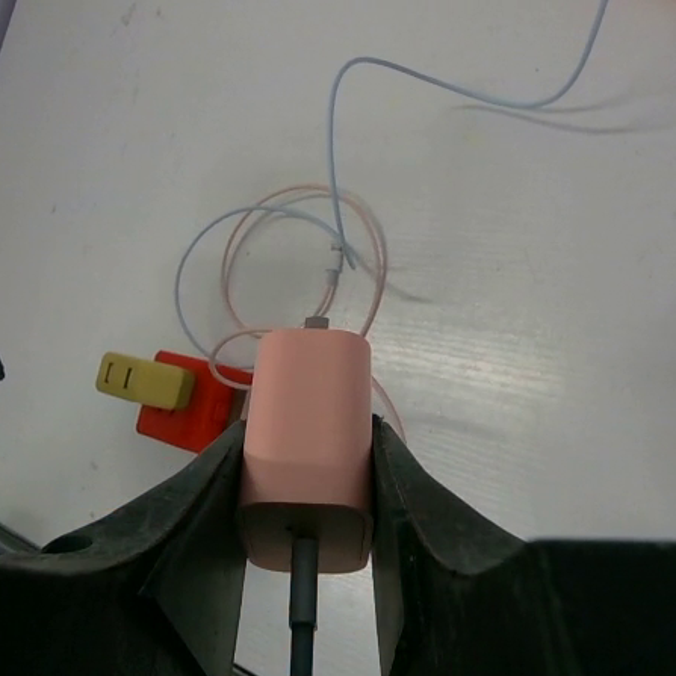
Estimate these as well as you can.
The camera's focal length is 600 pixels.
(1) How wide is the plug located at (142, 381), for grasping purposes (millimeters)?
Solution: 26mm
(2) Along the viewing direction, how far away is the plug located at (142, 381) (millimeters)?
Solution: 347mm
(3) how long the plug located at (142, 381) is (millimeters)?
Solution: 57mm
